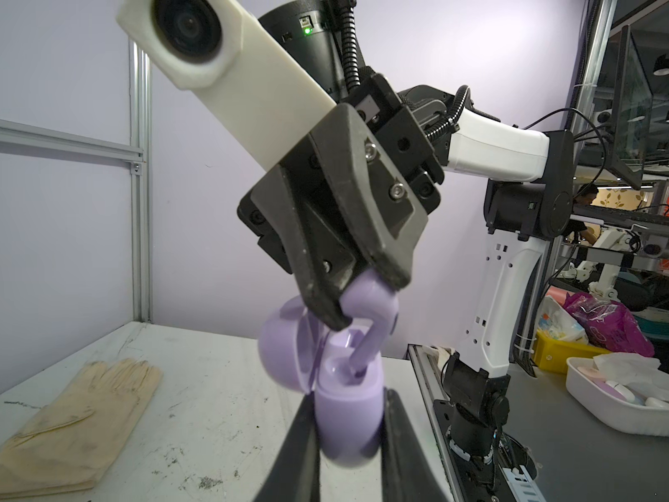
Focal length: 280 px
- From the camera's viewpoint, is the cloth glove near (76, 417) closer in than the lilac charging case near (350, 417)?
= No.
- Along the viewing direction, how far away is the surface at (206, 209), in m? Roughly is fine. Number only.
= 0.74
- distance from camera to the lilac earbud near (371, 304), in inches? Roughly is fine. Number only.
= 3
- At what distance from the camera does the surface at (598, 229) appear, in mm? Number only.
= 641
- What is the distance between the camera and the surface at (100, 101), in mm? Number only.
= 611
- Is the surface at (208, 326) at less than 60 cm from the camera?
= No.
